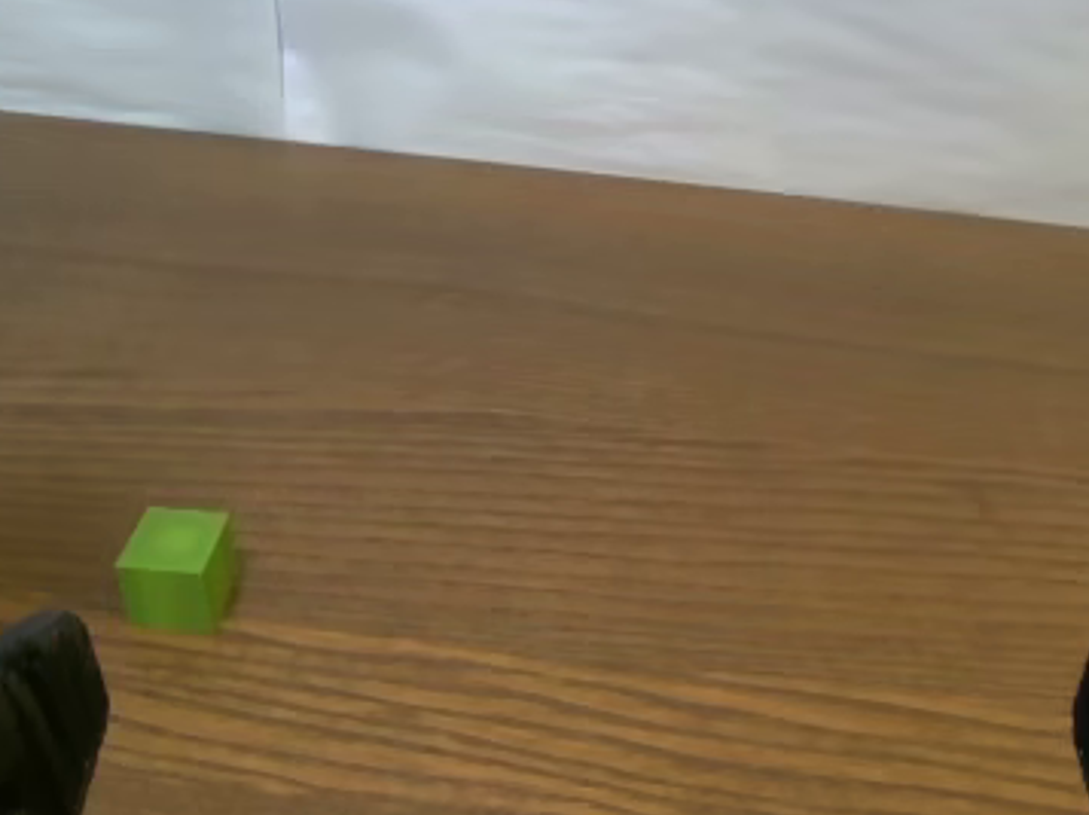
Q1. Teleop here, how wide is the green cube so I can set the jaws?
A1. 35 mm

Q2. The green cube — depth?
A2. 300 mm

